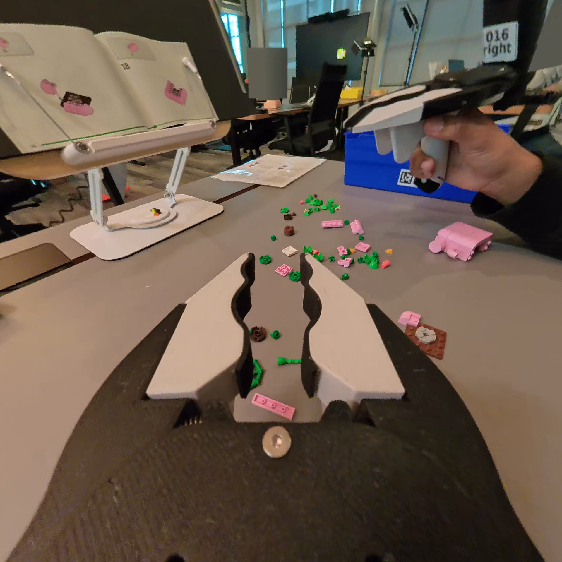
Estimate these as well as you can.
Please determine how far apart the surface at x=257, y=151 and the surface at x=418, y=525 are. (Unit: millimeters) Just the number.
3216

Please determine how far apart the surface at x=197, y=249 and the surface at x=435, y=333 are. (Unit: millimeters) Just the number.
314

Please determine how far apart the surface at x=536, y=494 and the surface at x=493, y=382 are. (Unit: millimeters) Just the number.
68

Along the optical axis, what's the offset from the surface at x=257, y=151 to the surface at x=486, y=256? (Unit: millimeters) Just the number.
-2506

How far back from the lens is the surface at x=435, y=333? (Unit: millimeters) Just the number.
218

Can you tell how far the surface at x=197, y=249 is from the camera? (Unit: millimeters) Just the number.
351

